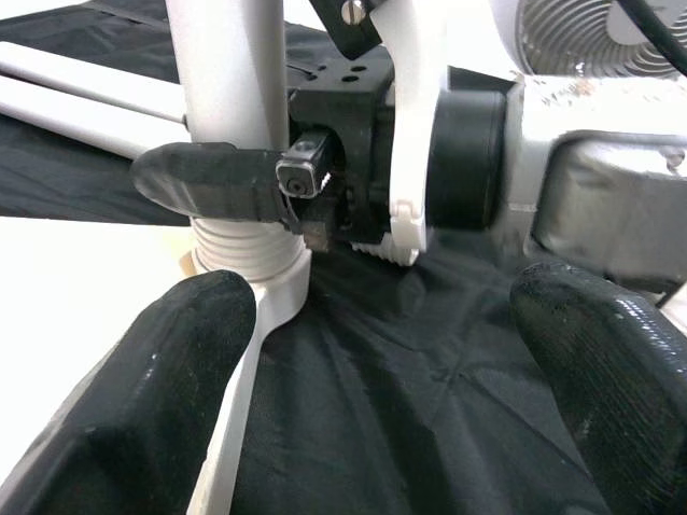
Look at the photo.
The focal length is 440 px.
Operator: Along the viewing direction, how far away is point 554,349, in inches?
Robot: 3.2
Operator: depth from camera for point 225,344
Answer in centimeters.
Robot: 8.4
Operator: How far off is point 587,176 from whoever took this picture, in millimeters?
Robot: 104
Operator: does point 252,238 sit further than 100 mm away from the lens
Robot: yep
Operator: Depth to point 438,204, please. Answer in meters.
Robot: 0.129
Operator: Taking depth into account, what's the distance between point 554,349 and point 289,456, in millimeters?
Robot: 123
